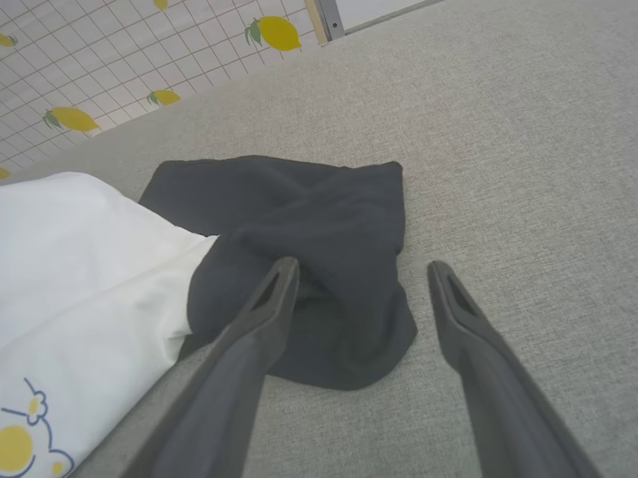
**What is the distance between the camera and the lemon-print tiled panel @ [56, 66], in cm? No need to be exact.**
79

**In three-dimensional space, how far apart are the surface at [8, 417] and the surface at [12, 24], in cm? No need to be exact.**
90

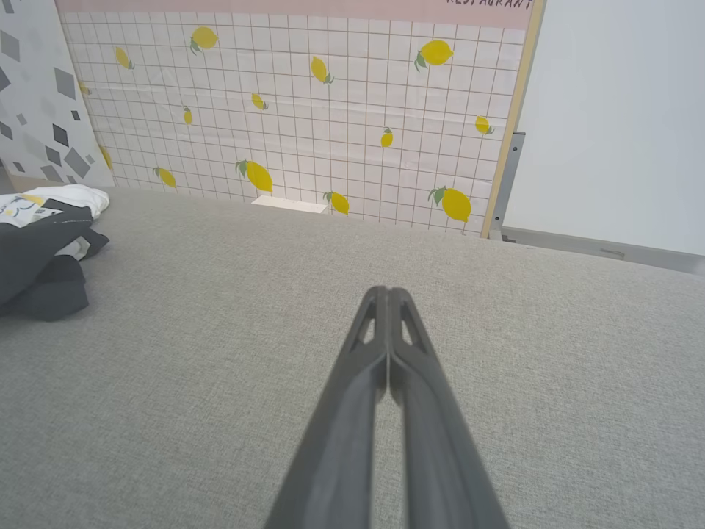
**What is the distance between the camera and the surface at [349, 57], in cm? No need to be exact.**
86

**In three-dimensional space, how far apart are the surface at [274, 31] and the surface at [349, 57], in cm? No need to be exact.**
20

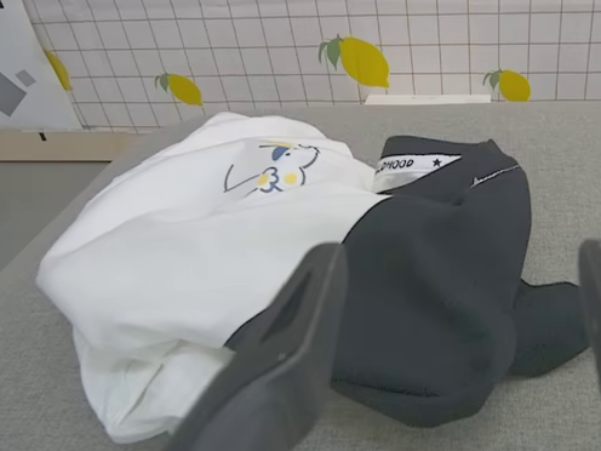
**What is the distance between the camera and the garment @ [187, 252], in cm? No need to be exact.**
27

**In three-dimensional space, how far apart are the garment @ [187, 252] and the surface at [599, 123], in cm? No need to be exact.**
32

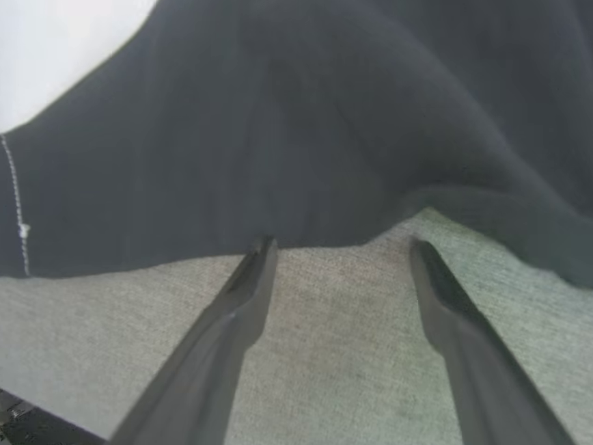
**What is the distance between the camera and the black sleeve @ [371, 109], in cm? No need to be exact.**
10

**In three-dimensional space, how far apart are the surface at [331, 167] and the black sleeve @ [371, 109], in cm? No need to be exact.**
2

